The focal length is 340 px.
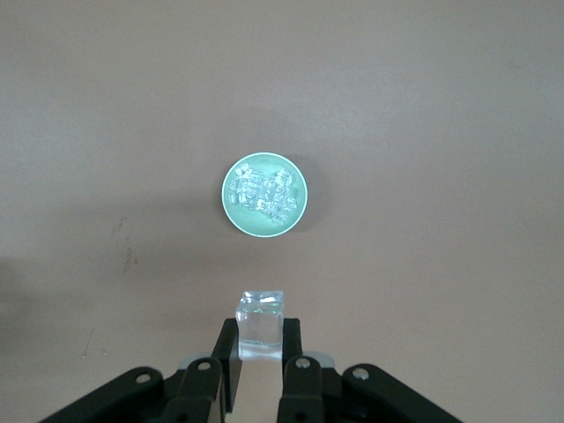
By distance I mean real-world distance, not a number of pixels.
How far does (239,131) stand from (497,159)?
0.444m

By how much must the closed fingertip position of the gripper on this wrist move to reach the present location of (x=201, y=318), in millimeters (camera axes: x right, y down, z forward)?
(-141, 135, 462)

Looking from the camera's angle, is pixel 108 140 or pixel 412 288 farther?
pixel 412 288

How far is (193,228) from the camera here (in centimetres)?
59.6

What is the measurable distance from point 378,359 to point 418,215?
11.26 inches

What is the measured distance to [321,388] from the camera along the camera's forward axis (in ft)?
0.344

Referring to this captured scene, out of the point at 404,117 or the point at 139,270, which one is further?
the point at 139,270

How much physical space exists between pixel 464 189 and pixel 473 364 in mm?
342

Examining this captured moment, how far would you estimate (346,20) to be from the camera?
0.539 meters

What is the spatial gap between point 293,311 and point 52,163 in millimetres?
491

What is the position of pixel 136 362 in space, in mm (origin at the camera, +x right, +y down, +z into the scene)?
(-280, 284, 641)

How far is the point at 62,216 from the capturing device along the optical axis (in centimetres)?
58.9

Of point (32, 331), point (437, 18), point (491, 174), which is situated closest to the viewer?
point (437, 18)

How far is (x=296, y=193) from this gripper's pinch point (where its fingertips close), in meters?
0.412

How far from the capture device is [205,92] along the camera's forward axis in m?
0.556

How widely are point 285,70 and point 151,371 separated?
1.721ft

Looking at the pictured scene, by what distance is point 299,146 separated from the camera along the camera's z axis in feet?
1.881

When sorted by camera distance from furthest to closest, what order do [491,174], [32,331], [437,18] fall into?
1. [32,331]
2. [491,174]
3. [437,18]

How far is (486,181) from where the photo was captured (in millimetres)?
588

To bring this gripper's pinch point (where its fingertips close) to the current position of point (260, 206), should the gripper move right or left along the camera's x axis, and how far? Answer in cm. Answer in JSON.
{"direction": "left", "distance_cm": 2.8}

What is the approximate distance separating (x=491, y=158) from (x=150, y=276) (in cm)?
63.2

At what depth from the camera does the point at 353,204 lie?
0.592 metres

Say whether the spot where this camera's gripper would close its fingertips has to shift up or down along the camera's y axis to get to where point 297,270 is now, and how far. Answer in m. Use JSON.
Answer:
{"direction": "down", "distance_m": 0.044}

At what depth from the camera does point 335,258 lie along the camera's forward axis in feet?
1.998

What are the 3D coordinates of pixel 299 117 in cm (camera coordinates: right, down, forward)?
(2.5, -15.8, 56.5)

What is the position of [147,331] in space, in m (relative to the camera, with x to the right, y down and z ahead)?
(-0.253, 0.221, 0.630)

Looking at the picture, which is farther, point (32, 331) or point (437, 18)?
point (32, 331)
